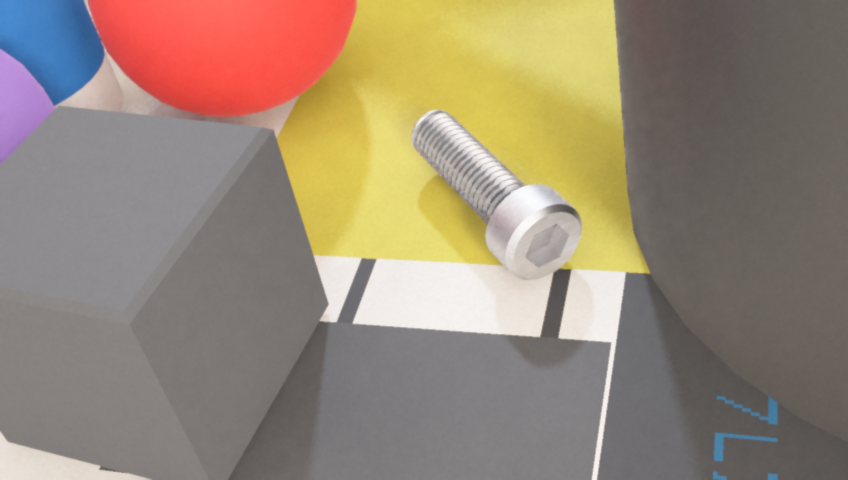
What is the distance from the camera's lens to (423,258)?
23.0 cm

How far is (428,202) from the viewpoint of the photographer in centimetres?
24.4

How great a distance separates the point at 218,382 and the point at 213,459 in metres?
0.014

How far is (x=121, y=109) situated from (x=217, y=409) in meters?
0.137

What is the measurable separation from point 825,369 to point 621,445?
0.037m

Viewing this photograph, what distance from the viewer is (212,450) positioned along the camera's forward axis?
186 mm

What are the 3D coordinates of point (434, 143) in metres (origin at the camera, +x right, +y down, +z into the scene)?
(0.002, -0.022, 0.239)

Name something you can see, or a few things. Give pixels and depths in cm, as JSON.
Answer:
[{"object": "cube", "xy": [149, 290], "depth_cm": 16.3}]

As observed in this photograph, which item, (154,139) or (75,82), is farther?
(75,82)

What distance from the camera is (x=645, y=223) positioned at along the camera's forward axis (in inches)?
8.21

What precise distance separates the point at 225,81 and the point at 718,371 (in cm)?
13.3

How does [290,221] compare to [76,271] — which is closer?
[76,271]

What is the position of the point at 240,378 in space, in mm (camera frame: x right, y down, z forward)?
(-34, 25, 192)

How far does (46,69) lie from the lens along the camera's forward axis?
0.877 feet

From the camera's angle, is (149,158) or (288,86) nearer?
(149,158)

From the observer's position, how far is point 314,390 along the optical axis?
20.7cm

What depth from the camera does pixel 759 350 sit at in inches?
7.20

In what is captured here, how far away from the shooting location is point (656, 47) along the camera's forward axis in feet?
0.557
